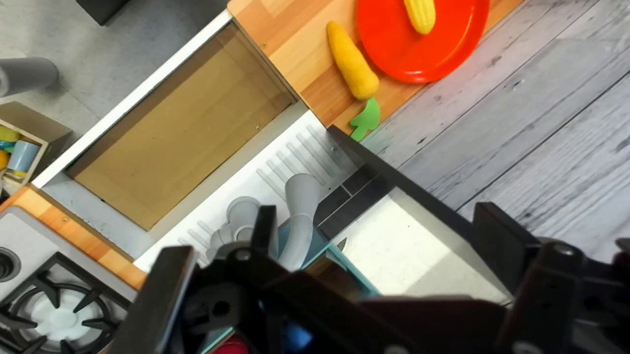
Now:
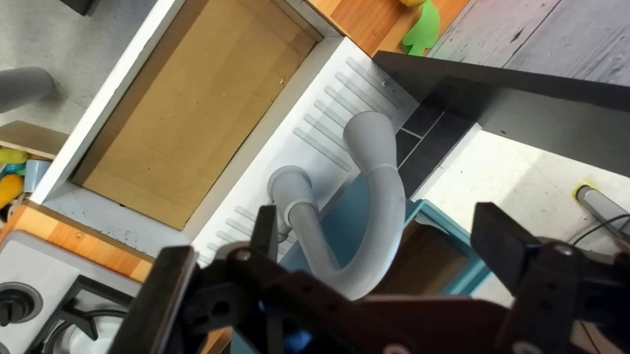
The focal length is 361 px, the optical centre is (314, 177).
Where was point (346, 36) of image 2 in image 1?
[310, 109]
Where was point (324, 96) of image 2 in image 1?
[285, 149]
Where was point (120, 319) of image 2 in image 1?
[82, 295]
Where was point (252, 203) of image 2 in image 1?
[212, 220]
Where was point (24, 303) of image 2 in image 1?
[6, 265]
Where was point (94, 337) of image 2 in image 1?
[57, 306]
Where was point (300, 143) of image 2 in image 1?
[260, 181]
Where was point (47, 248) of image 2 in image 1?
[36, 225]
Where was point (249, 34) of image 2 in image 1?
[239, 87]
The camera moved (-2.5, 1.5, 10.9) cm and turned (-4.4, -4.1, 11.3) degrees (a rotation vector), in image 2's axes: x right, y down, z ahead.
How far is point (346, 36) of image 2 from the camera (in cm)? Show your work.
In image 1: (310, 109)
Lens distortion: small
With the camera's turn undone = (310, 109) rotated by (4.4, 4.1, -11.3) degrees = (320, 80)
Shift in y = 80 - 36 = 44 px
Pixels from centre = 80 - 177 = -97 px
Depth = (focal length * move down - pixels from centre * move ahead) / shift = (361 * 1.5 - (-97) * 10.9) / 44 = (541.5 - (-1057.3)) / 44 = 1598.8 / 44 = 36.3 cm
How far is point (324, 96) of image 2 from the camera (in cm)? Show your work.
In image 1: (285, 149)
Lens distortion: small
With the camera's turn undone = (285, 149) rotated by (4.4, 4.1, -11.3) degrees = (303, 125)
Shift in y = 125 - 96 = 29 px
Pixels from centre = 125 - 177 = -52 px
Depth = (focal length * move down - pixels from centre * move ahead) / shift = (361 * 1.5 - (-52) * 10.9) / 29 = (541.5 - (-566.8)) / 29 = 1108.3 / 29 = 38.2 cm
